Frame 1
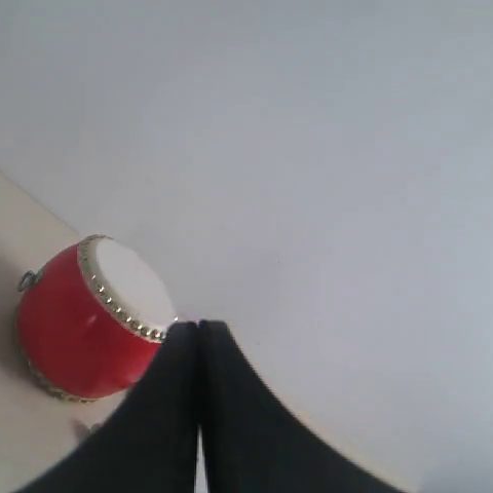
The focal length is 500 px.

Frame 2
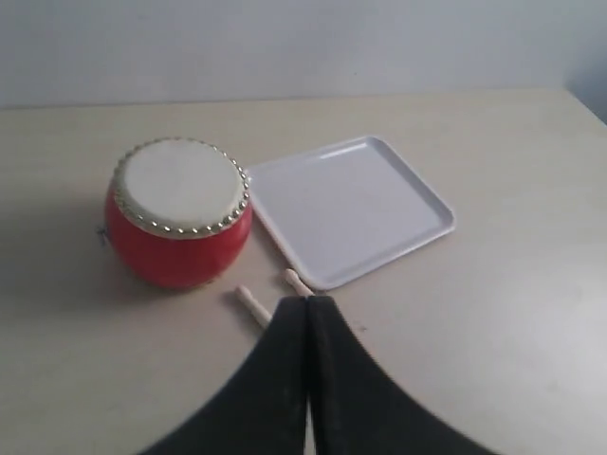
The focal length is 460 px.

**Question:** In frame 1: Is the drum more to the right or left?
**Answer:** left

